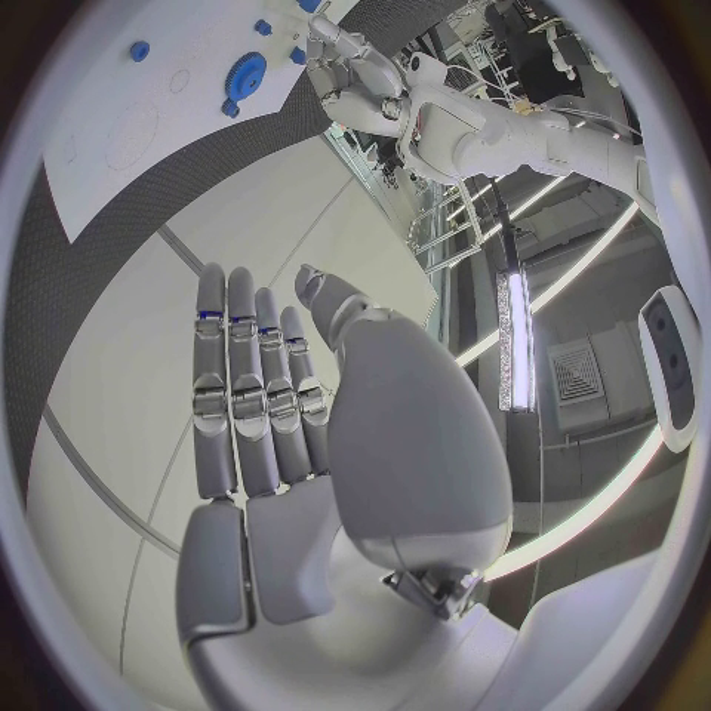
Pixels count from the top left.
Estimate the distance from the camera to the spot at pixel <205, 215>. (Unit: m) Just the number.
0.798
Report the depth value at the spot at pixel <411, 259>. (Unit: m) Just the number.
1.304
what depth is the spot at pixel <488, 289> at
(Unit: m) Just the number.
2.278
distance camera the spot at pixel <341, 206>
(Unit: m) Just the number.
1.082
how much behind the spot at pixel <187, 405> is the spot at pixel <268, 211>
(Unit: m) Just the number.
0.133
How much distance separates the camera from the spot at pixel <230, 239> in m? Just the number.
0.879
